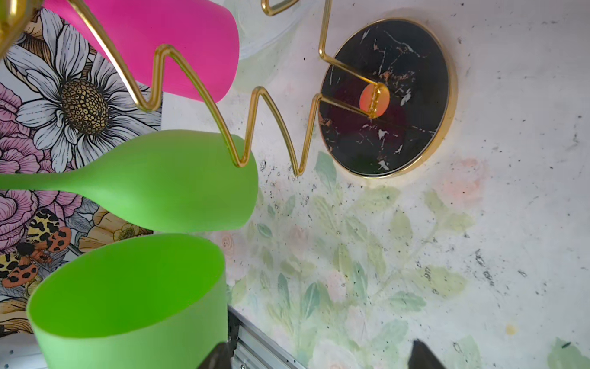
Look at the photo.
the spot at pixel [88, 259] distance to camera = 0.173 m
closest between the spot at pixel [389, 349] and the spot at pixel [196, 204] = the spot at pixel [196, 204]
camera depth of the spot at pixel [581, 343] = 0.206 m
the spot at pixel [574, 176]/the spot at pixel [135, 88] farther from lens = the spot at pixel [574, 176]
